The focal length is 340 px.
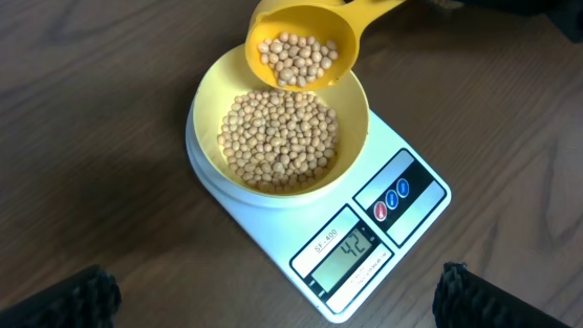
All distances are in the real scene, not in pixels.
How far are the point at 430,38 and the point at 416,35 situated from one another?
1.5cm

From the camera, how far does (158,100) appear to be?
0.320 metres

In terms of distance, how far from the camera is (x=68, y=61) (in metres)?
0.326

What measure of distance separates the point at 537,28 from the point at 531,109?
109mm

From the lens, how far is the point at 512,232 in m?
0.307

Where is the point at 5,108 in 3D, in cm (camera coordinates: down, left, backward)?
(-5.1, 26.4, -30.3)

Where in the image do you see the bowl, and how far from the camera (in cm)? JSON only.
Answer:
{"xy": [208, 111], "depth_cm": 24.8}

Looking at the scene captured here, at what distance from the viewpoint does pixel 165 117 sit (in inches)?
12.39

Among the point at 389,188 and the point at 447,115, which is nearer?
the point at 389,188

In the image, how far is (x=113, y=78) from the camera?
0.324 meters

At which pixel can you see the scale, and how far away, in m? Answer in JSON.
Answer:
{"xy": [409, 151], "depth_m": 0.303}

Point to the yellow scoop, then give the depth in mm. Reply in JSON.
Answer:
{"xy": [302, 42], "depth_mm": 201}

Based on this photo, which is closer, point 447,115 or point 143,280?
point 143,280

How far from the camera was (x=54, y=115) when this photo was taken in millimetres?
305

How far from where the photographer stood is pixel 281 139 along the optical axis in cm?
27.0

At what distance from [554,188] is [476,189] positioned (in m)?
0.078

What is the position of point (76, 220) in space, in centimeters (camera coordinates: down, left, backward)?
(4.7, 18.0, -27.6)

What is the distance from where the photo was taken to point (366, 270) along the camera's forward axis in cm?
26.8

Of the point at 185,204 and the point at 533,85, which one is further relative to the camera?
the point at 533,85

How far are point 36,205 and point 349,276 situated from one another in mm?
266
